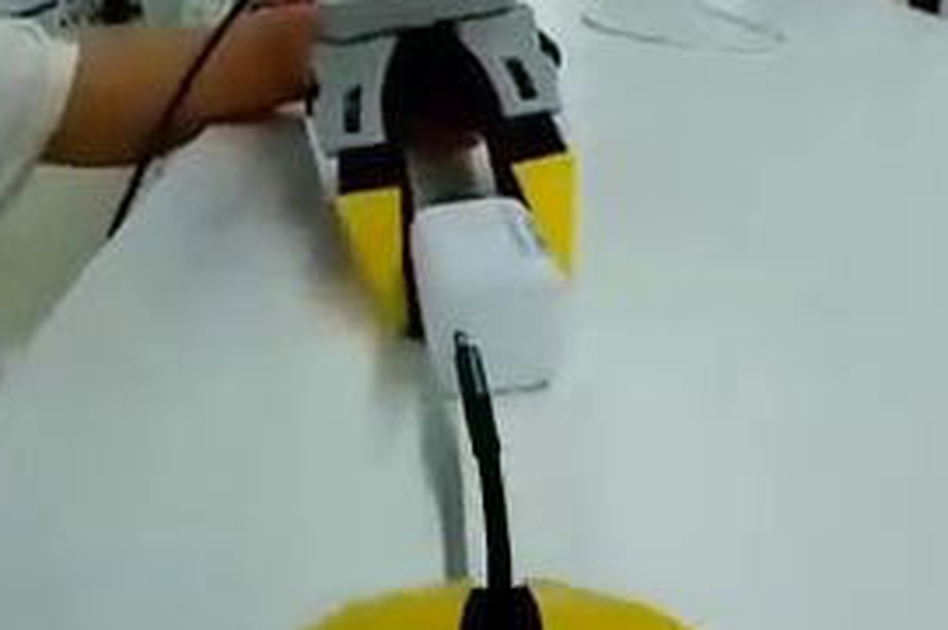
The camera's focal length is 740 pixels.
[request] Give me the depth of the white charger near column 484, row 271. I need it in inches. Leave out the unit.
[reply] 7.3
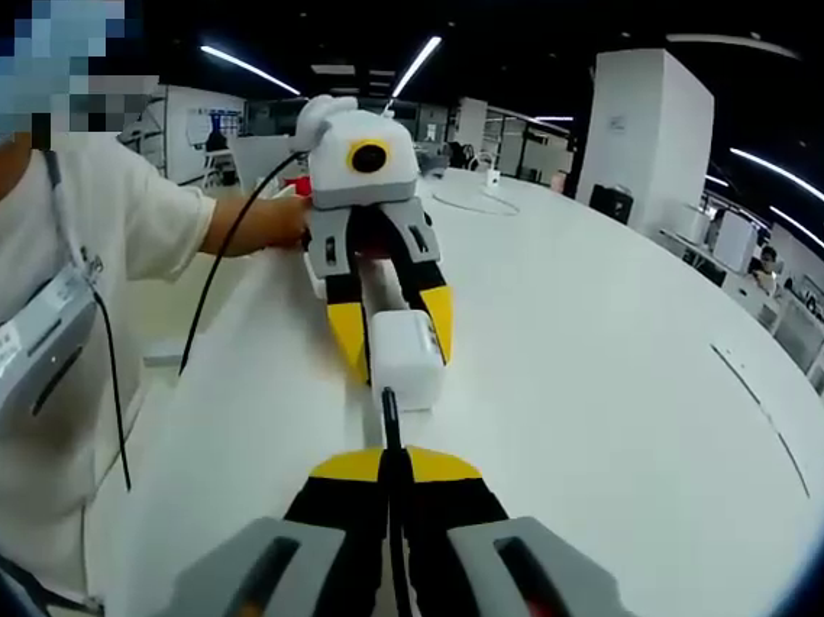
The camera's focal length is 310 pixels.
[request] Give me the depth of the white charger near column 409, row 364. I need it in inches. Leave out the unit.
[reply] 5.8
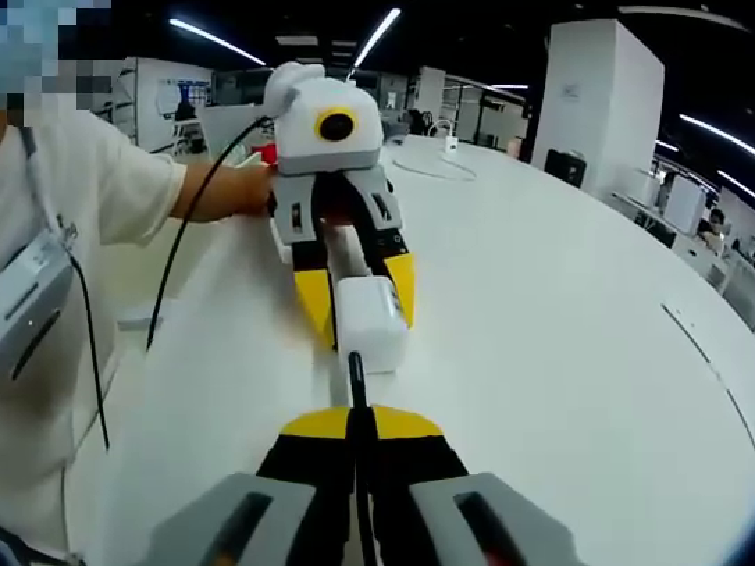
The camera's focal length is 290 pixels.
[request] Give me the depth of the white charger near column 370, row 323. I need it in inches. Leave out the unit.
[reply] 5.8
